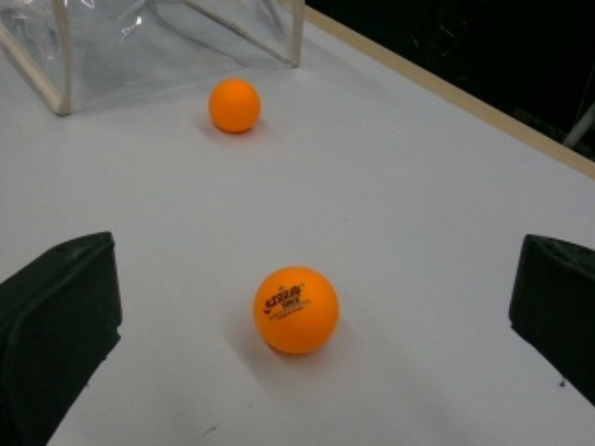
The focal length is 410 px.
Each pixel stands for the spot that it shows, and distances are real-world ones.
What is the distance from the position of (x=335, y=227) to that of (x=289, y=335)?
10.4 centimetres

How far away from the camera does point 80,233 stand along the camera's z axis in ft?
0.720

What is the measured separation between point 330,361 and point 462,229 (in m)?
0.148

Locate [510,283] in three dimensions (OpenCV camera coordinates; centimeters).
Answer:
(13.4, 3.8, 25.9)

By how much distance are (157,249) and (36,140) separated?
13.0 cm

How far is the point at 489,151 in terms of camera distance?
37.3cm

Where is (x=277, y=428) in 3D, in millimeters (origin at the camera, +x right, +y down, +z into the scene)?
(-8, 87, 170)

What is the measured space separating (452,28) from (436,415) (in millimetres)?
1993

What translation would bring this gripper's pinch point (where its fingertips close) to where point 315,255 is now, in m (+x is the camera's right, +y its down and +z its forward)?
(0.006, 0.013, 0.130)

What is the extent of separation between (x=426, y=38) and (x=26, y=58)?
1.777 meters

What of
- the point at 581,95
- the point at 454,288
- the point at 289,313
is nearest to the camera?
the point at 289,313

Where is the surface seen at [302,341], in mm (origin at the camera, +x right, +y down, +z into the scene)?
(2, 51, 175)

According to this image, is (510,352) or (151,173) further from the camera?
(151,173)

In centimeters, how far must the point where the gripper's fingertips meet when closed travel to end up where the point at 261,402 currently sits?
9.8

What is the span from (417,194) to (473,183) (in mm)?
59

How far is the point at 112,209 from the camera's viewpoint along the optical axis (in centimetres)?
23.6

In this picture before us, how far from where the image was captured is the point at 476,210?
30.7 cm

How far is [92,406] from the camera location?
6.31 inches

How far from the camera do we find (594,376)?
0.074 meters

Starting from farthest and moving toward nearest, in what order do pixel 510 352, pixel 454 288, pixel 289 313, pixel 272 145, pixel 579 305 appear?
pixel 272 145 → pixel 454 288 → pixel 510 352 → pixel 289 313 → pixel 579 305

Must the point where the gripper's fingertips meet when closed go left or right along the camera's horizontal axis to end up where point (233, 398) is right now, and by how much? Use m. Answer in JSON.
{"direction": "left", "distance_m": 0.032}

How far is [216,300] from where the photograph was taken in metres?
0.207

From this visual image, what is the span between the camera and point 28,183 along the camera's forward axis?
23.7 cm

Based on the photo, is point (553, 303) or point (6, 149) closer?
point (553, 303)

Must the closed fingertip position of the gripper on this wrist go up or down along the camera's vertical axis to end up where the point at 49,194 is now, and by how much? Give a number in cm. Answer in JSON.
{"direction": "up", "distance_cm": 2.4}

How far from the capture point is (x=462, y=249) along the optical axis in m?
0.273

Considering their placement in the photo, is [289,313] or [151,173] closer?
[289,313]
